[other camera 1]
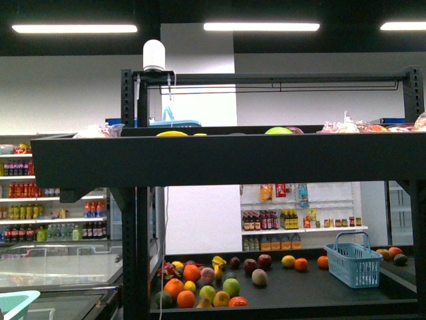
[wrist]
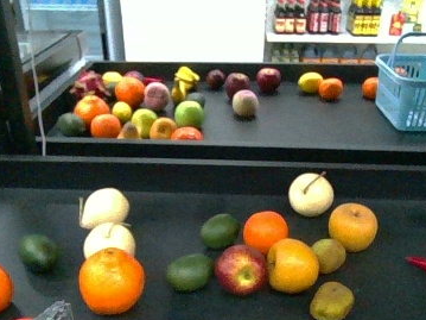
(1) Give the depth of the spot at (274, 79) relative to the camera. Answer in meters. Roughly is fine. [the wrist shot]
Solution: 1.71
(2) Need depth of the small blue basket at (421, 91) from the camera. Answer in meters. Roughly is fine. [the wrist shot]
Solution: 1.34
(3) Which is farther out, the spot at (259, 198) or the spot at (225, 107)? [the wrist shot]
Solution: spot at (225, 107)
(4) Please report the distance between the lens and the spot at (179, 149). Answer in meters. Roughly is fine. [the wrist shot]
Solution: 1.13
